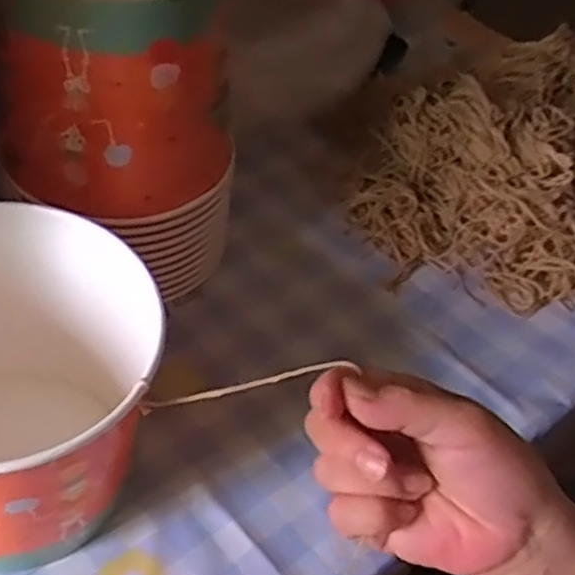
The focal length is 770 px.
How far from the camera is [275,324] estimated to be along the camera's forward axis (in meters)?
0.559

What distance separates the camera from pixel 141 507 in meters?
0.440

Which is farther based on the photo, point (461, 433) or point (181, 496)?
point (181, 496)

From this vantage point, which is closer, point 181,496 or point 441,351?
point 181,496

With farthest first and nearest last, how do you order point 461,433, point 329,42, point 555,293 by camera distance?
1. point 329,42
2. point 555,293
3. point 461,433

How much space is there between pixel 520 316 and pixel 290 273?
0.176 metres

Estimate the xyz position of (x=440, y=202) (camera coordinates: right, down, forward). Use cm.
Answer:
(12.5, -6.9, 66.9)

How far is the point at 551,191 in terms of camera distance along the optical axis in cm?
65.6

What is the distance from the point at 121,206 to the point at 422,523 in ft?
0.877

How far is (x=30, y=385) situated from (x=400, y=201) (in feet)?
1.096

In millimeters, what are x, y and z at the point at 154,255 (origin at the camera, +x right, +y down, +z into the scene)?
(-91, -22, 522)

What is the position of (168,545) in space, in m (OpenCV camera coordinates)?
(-0.068, 0.149, 0.428)

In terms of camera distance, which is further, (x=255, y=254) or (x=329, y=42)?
(x=329, y=42)

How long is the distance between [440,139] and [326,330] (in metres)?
0.205

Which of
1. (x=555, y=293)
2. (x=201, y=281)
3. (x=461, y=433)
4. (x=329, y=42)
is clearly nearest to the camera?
(x=461, y=433)

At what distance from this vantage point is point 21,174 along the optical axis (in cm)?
49.1

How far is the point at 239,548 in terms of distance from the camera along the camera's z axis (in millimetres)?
435

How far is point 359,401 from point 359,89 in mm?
447

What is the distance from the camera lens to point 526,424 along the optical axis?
1.758 ft

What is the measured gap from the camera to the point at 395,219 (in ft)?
2.085

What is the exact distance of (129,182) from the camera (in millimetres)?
472

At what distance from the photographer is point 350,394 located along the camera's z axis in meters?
0.322

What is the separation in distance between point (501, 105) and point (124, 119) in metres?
0.368
